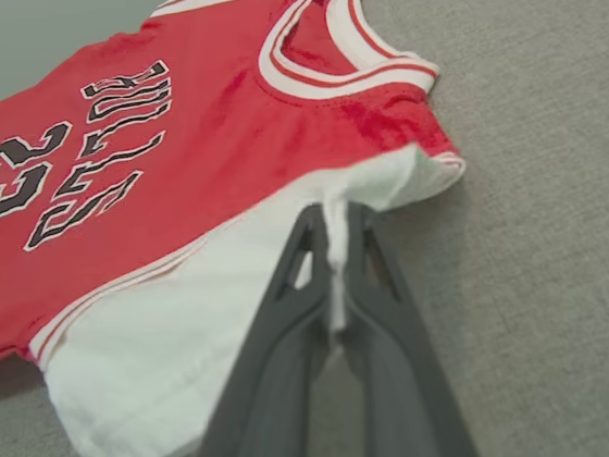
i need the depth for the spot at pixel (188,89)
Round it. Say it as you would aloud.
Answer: Twelve inches.
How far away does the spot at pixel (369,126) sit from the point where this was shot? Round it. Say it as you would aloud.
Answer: Nine inches.
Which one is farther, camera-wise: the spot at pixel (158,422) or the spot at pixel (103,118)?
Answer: The spot at pixel (103,118).
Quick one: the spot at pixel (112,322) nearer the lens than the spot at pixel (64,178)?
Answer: Yes.
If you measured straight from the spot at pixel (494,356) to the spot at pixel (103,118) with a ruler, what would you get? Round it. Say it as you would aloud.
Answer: Eleven inches.
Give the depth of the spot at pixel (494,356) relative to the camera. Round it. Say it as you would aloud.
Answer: Six inches.
